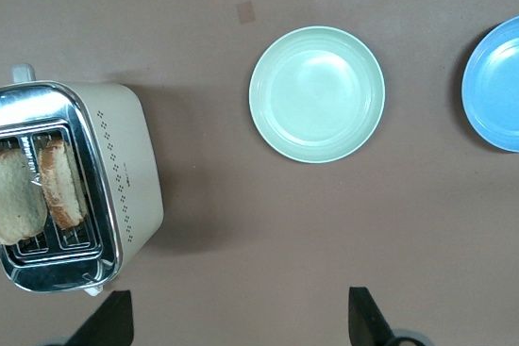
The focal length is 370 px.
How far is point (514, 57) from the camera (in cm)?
52.8
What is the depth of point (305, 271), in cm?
61.4
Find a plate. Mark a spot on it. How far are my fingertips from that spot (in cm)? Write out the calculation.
Where the fingertips would meet: pixel (243, 296), depth ≈ 16.4 cm
Plate: pixel (316, 92), depth ≈ 55.3 cm
Forward = object depth - fingertip depth = 55.3 - 16.4 = 38.9 cm
Right of the fingertips ≈ 8.6 cm
Down from the fingertips ≈ -16.1 cm
Distance = sqrt(forward^2 + right^2 + down^2) = sqrt(38.9^2 + 8.6^2 + (-16.1)^2) = 43.0 cm
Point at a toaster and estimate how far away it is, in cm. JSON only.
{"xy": [29, 112], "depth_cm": 39.8}
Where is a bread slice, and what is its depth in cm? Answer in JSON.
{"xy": [8, 210], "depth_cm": 40.1}
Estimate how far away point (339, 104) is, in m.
0.553
